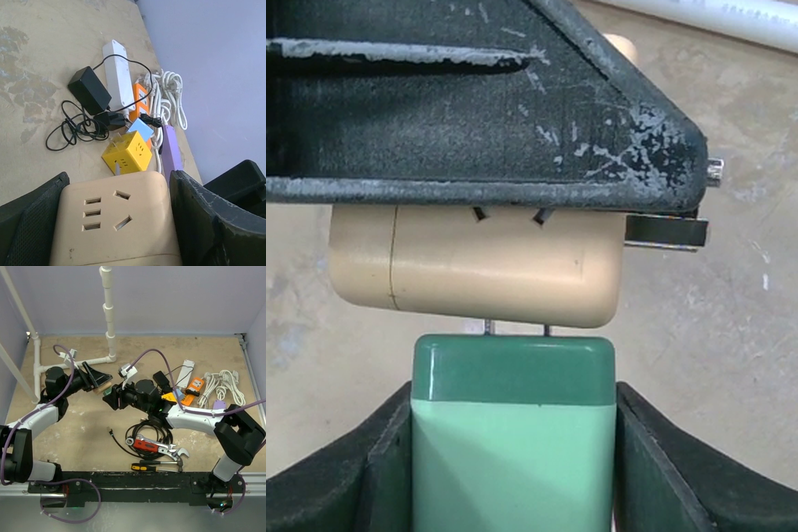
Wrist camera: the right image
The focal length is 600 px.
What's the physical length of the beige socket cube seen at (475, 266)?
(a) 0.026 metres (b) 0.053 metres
b
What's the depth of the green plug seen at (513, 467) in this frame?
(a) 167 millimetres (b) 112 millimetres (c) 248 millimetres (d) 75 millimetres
b
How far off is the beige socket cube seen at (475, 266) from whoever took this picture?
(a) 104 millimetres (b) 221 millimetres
a
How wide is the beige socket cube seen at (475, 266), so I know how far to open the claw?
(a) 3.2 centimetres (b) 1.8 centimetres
b
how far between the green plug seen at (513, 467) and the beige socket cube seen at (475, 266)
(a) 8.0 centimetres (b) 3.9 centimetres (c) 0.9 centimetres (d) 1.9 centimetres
b
